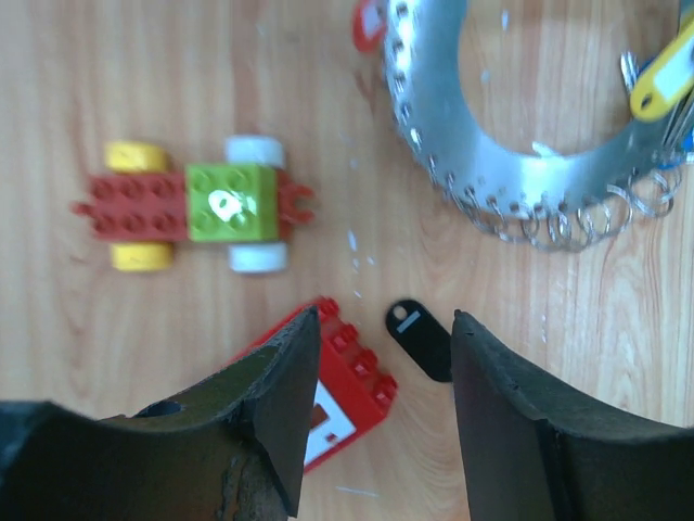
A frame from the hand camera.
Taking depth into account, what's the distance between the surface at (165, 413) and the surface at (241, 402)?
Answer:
about 1.2 cm
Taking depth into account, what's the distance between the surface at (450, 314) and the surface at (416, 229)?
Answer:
about 4.5 cm
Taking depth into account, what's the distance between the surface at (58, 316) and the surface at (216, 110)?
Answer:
about 15.2 cm
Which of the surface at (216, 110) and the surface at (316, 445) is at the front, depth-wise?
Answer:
the surface at (316, 445)
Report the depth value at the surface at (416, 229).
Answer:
about 22.9 cm
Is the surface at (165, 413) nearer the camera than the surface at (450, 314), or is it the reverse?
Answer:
the surface at (165, 413)
